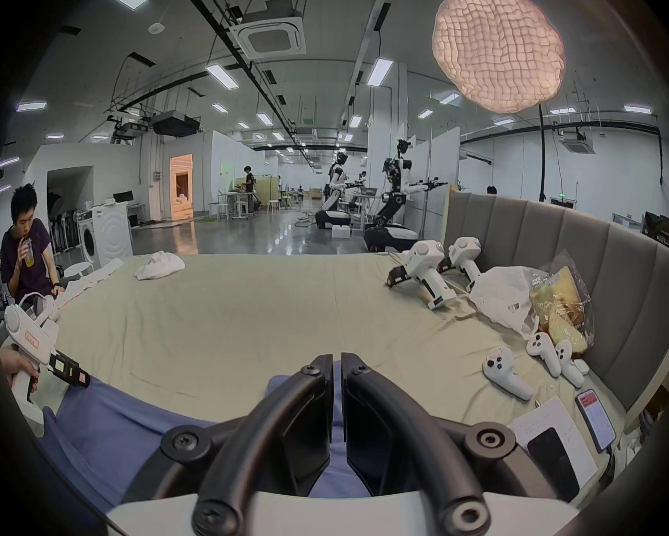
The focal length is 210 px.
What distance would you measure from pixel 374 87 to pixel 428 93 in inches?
77.40

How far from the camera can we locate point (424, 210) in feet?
10.542

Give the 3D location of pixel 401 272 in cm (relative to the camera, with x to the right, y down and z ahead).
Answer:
(21.9, 1.4, 66.3)

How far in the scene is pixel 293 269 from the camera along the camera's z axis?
32.35 inches

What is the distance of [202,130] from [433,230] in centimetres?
759.3

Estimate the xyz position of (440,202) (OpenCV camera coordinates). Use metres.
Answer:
(1.516, -0.927, 2.652)

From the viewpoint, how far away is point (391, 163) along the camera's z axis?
2370 mm

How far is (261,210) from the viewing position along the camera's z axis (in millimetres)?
6500

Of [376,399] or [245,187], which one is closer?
[376,399]

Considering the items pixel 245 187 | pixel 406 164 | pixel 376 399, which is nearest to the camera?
pixel 376 399

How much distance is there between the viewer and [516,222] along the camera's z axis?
0.525 m

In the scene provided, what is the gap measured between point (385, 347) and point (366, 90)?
7.179 metres

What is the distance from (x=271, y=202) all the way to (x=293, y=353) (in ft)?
21.826

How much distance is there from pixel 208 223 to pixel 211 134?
3.201m

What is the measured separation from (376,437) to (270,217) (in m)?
5.721

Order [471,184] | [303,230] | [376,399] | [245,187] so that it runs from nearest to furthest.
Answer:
1. [376,399]
2. [303,230]
3. [245,187]
4. [471,184]

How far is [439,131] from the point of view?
6.111 m

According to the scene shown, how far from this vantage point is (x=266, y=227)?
168.31 inches

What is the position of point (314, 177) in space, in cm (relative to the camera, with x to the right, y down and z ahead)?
(-69.4, -303.8, 665.6)

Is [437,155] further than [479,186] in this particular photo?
No

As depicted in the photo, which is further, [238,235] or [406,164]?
[238,235]

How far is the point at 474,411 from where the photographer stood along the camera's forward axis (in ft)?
0.793

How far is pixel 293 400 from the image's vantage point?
0.066 meters
